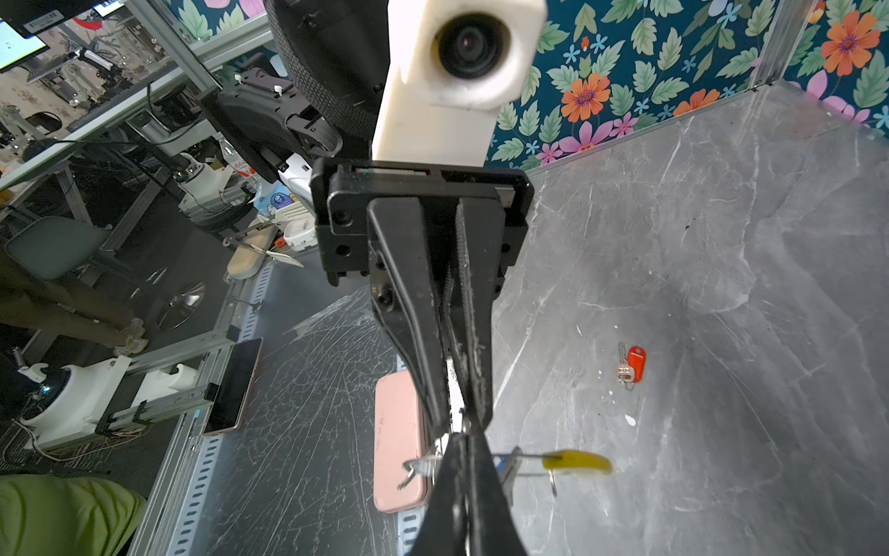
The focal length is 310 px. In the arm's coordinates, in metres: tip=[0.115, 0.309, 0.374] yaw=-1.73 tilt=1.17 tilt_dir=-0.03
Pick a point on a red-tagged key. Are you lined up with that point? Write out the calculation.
Red-tagged key: pixel (633, 362)
Where the gripper would land if it went straight down: (552, 514)
Offset right in the picture ≈ 0.137 m
Offset up in the picture ≈ 0.153 m
Picture right, in the arm's axes = (cos(yaw), sin(yaw)) = (cos(-1.73), sin(-1.73)) = (-0.159, -0.987)
Picture up, in the arm's axes = (-sin(yaw), cos(yaw)) = (0.987, -0.159)
Move = offset right × picture right + offset up × picture up = 0.137 × (-0.159, -0.987) + 0.153 × (0.987, -0.159) = (0.129, -0.160) m
Goal = tip + move = (0.115, 0.309) + (0.129, -0.160) = (0.244, 0.149) m
Distance to move = √(0.129² + (-0.160)²) = 0.206 m
Lined up (within 0.02 m)? 0.206 ≥ 0.02, so no
